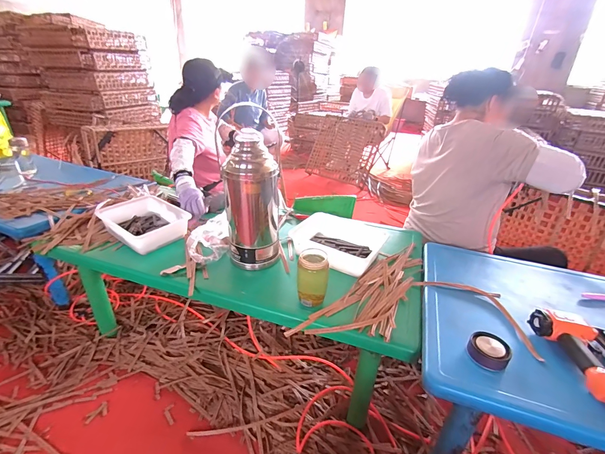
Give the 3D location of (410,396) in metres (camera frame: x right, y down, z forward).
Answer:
(0.383, 0.602, 1.109)

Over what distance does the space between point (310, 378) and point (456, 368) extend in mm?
617

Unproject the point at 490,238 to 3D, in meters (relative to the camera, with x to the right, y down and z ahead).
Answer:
(0.713, 0.043, 1.183)

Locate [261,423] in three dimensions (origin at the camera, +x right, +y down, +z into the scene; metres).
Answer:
(-0.127, 0.607, 0.963)

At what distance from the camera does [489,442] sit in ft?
3.278

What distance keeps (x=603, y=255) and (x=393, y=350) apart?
4.153 ft

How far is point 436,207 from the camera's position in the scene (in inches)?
48.75

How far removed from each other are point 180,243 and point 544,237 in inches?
63.54

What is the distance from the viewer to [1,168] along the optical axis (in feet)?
4.536

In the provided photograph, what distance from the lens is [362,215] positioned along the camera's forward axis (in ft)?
7.872

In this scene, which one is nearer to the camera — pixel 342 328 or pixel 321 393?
pixel 342 328

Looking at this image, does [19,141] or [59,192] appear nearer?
[59,192]

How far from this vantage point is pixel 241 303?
0.807m

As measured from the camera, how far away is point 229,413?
993 mm

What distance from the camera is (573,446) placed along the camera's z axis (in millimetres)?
1028

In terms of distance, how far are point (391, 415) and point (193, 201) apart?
38.85 inches

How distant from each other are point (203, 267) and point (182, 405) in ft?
1.581

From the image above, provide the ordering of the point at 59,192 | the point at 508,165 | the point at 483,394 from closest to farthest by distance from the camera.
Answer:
the point at 483,394 → the point at 508,165 → the point at 59,192

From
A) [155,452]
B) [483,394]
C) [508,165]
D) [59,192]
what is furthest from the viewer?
[59,192]

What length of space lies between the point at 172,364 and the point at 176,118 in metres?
1.021

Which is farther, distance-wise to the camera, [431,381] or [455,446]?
[455,446]

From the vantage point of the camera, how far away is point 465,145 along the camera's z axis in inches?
42.60

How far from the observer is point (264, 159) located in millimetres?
816
